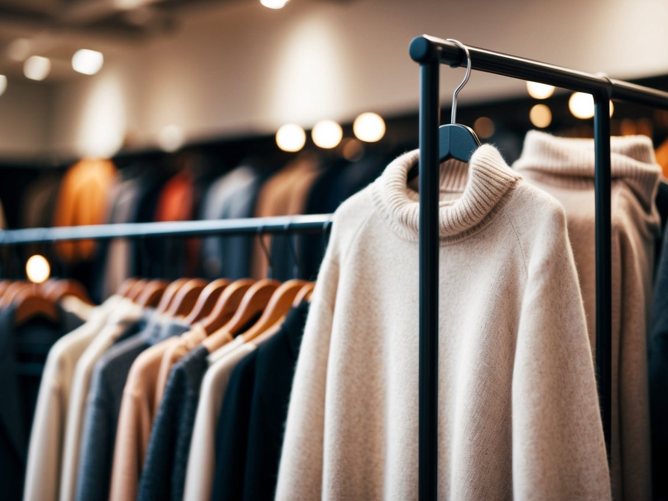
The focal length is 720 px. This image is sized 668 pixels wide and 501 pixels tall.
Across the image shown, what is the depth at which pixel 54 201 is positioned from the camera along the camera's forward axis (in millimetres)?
5318

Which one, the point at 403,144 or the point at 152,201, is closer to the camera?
the point at 403,144

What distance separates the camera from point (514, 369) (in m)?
1.05

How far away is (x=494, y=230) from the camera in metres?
1.10

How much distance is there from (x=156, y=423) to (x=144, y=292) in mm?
744

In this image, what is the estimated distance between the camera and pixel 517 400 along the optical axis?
1.02 m

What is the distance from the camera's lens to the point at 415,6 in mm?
3522

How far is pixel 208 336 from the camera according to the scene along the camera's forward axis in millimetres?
1642

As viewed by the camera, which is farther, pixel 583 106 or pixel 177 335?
pixel 583 106

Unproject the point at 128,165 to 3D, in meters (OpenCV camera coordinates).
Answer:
(-1.53, -0.64, 5.38)

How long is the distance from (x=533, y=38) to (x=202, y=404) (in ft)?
7.79

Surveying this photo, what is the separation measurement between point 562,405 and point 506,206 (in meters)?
0.30

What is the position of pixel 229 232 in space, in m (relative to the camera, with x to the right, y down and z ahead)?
(-0.26, -0.04, 1.78)

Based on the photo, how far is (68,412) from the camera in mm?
1677

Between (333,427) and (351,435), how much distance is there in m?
0.04

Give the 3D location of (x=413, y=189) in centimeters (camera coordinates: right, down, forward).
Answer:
(14, -11, 126)

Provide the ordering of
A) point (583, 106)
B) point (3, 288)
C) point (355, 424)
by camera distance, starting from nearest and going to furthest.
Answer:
point (355, 424), point (3, 288), point (583, 106)

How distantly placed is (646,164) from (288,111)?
114 inches

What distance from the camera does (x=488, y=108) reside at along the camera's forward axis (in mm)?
3291

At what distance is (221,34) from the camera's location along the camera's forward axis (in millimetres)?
4559

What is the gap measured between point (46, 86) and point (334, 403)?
6073 mm

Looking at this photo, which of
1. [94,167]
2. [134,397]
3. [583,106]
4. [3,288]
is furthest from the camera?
[94,167]
